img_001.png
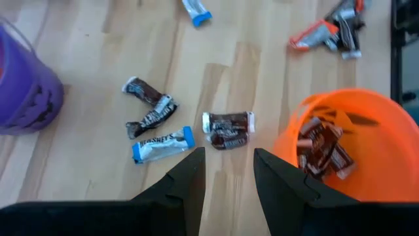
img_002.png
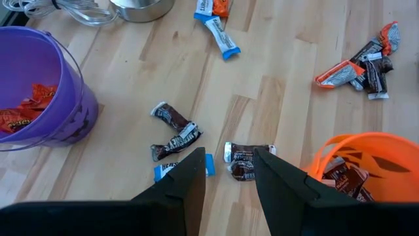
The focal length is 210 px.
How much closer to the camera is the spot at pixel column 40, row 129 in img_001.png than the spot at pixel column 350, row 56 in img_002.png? 7.8 centimetres
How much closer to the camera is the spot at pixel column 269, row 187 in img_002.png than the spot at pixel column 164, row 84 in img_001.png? 24.8 centimetres
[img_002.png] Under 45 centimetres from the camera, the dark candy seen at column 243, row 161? yep
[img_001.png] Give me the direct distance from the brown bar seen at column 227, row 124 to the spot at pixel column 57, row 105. approximately 24.8 centimetres
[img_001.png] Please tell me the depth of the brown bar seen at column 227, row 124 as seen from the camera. approximately 31.6 centimetres
